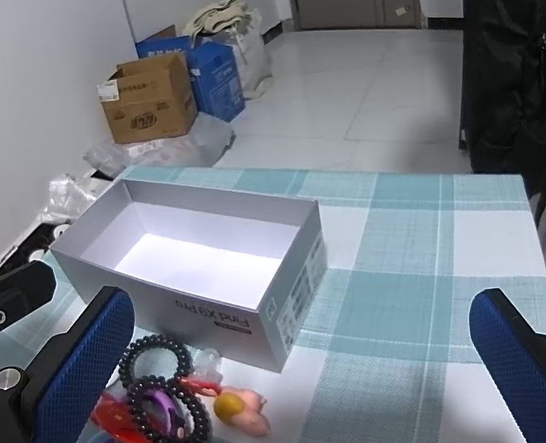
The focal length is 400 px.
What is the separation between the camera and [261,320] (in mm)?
205

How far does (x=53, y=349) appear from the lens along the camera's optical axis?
78mm

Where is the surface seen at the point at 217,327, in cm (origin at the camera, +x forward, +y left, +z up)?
(22.7, 3.2, -6.1)

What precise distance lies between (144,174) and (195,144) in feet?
2.55

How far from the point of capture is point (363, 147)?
1.23 meters

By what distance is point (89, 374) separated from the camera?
8.2 centimetres

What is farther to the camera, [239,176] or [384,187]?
[239,176]

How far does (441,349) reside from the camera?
22.4 cm

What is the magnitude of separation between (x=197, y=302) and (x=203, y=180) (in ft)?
0.77

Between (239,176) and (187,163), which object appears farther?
(187,163)

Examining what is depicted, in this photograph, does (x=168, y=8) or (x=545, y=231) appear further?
(x=168, y=8)

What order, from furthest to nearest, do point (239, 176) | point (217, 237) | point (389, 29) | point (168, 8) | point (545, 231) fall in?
point (389, 29) → point (168, 8) → point (545, 231) → point (239, 176) → point (217, 237)

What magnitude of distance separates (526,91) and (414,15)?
213.8 cm

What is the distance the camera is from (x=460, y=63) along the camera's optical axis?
5.423ft

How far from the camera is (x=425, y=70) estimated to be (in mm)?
1625

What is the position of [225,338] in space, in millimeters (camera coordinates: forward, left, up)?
(234, 29, -70)

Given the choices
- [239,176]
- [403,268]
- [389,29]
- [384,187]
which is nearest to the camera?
[403,268]

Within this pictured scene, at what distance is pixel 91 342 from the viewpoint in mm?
85

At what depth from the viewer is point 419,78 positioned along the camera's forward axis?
156.9 centimetres

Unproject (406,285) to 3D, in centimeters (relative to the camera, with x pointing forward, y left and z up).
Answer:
(27.2, -9.3, -4.6)

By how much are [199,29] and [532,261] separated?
147.2 centimetres

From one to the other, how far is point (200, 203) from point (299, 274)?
0.11m

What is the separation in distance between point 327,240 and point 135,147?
1025mm
